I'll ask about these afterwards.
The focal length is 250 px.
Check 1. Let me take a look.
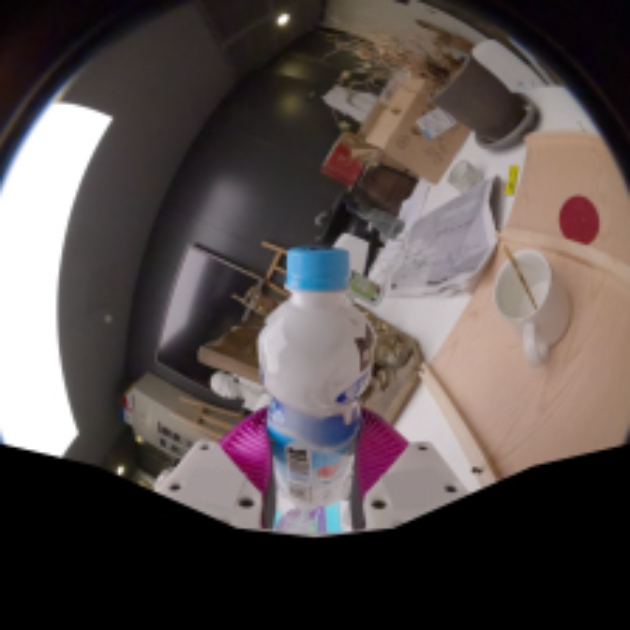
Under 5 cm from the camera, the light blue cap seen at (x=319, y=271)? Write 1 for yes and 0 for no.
0

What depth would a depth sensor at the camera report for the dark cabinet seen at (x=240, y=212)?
221.9 cm

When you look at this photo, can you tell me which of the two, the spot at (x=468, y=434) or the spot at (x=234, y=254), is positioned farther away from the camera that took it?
The spot at (x=234, y=254)

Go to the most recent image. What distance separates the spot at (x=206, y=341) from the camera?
249.3 cm

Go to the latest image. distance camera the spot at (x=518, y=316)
21.7 cm

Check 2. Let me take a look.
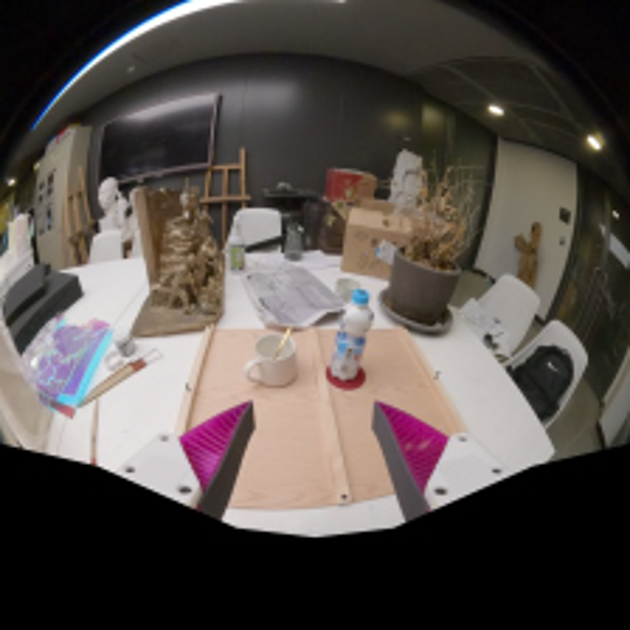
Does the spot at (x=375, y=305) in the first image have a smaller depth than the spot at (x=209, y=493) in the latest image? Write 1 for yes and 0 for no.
0

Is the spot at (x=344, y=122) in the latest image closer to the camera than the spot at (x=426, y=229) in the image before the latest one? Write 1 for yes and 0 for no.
0

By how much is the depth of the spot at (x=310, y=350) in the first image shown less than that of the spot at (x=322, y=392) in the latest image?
38.0 cm

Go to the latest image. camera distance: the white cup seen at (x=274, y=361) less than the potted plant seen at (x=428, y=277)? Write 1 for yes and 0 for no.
1

